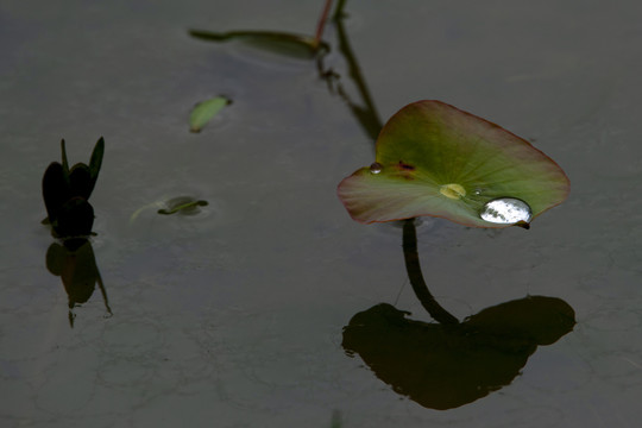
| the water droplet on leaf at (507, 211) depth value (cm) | 51.0 |
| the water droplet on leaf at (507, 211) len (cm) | 2.2 |
